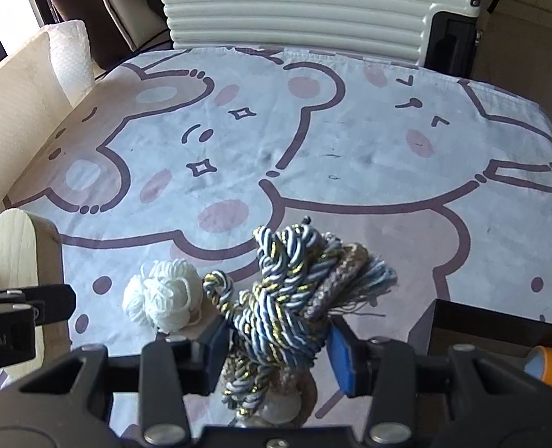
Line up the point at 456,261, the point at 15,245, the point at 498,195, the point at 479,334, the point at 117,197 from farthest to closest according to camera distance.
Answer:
the point at 117,197 > the point at 498,195 > the point at 456,261 > the point at 479,334 > the point at 15,245

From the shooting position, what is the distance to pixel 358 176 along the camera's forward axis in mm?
396

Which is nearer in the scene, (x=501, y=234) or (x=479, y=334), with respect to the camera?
(x=479, y=334)

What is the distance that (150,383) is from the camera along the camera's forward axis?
0.239 feet

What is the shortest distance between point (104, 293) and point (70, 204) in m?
0.14

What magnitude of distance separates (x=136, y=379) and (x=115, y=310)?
27.0cm

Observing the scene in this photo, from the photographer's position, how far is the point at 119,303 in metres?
0.33

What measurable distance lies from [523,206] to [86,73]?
670mm

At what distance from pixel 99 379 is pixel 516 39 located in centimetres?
130.3

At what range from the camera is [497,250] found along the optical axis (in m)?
0.33

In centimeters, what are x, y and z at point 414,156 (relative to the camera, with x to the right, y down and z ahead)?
(15.5, -7.6, 40.7)

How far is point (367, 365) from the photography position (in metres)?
0.09

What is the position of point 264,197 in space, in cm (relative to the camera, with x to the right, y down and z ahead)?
(-1.2, -2.7, 39.1)

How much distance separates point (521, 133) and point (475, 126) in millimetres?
70

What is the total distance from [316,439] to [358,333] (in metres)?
0.26

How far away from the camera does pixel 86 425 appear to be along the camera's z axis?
5.4 centimetres

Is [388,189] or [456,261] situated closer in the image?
[456,261]

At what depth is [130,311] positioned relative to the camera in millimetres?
298

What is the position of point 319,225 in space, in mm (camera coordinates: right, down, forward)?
(42, 1, 363)

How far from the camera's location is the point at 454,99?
1.512 feet

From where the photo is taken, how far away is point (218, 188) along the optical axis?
1.321 feet

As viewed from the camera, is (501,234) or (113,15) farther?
(113,15)

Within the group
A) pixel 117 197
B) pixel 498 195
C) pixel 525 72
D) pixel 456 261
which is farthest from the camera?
pixel 525 72
